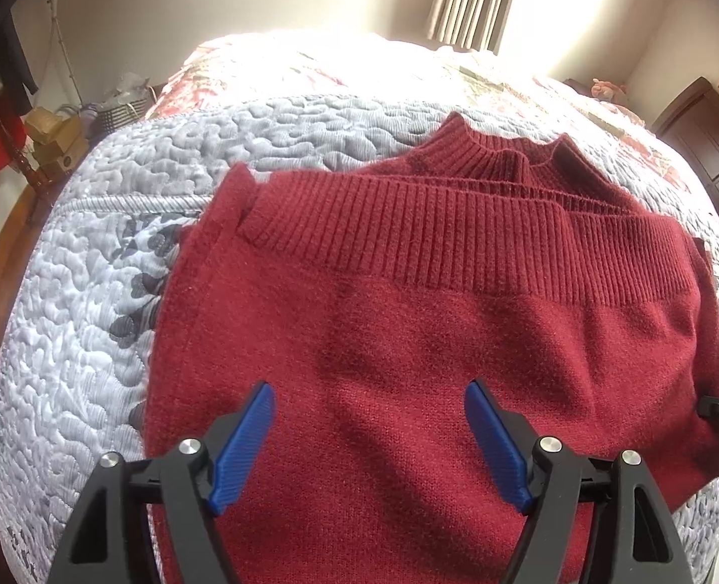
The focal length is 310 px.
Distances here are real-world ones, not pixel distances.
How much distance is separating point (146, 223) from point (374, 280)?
0.603ft

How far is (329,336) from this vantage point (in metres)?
0.165

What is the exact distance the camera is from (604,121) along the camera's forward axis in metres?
0.698

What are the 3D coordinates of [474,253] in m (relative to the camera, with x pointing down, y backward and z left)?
(-0.024, -0.176, -0.069)

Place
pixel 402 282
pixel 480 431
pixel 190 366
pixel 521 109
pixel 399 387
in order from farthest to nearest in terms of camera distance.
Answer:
pixel 521 109 → pixel 402 282 → pixel 399 387 → pixel 190 366 → pixel 480 431

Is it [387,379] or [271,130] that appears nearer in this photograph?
[387,379]

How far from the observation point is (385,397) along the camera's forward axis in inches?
5.82

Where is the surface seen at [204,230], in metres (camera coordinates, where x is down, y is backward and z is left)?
(-0.036, -0.160, 0.090)

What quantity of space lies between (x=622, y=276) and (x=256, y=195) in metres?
0.266

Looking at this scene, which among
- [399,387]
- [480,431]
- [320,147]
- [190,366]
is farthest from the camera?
[320,147]

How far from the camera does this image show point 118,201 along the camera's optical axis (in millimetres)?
196

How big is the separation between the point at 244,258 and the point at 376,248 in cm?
7.8

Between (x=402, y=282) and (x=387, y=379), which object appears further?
(x=402, y=282)

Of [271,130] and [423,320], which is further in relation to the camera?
[271,130]

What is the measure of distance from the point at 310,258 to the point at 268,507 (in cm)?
13.6

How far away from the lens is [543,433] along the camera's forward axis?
5.17 inches

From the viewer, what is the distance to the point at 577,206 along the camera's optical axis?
7.04 inches

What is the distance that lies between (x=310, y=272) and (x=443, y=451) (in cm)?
12.1

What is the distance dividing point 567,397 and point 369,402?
11.4 cm

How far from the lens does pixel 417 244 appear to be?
0.179 m

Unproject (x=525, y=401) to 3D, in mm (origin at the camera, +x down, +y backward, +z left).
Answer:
(59, -141, -90)

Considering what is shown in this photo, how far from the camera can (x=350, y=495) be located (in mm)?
118

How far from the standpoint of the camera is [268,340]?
0.518ft
